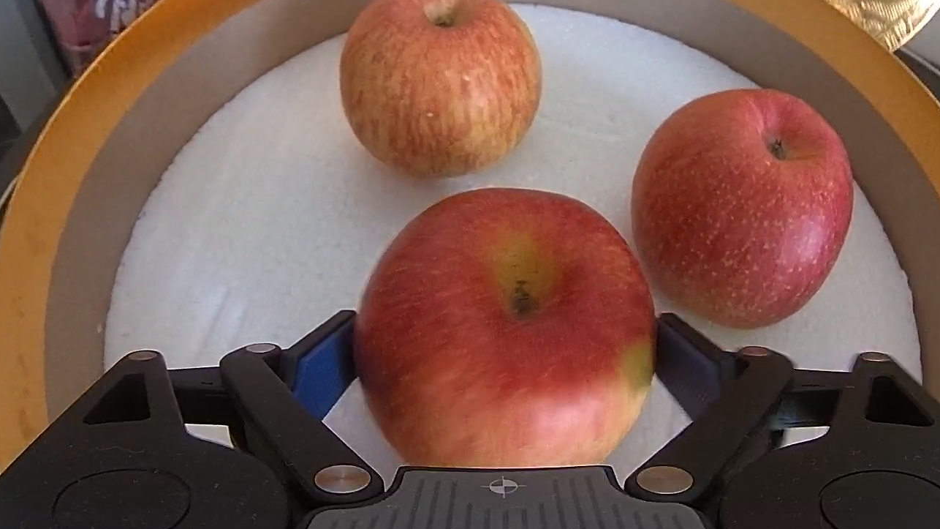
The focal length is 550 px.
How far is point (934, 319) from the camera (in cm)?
18.3
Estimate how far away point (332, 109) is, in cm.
24.0
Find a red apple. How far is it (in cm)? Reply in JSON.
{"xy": [503, 338], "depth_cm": 10.2}
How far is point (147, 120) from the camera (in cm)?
18.9
